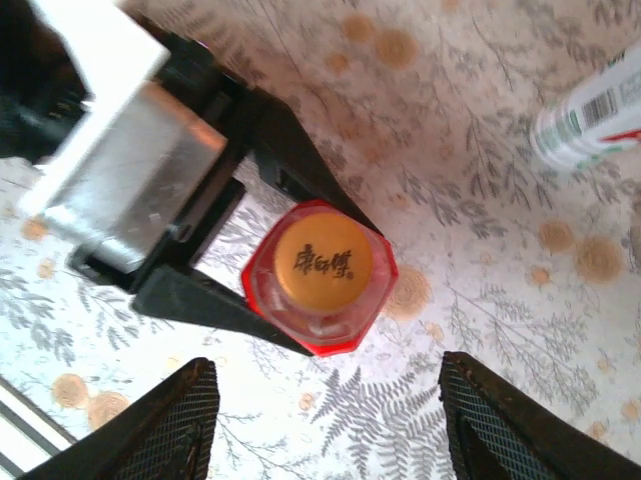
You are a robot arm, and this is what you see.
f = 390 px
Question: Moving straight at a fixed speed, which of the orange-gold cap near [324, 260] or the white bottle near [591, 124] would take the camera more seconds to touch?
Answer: the white bottle

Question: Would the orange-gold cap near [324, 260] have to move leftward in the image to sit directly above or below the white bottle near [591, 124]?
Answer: no

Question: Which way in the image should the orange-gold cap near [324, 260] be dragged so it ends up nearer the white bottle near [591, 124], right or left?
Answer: right

